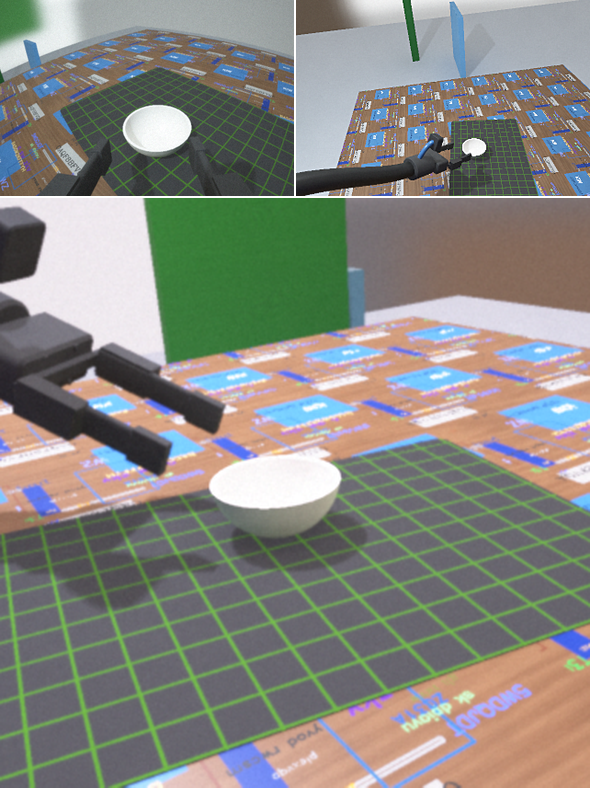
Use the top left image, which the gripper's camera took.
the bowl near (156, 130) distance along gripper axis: 9.5 centimeters.
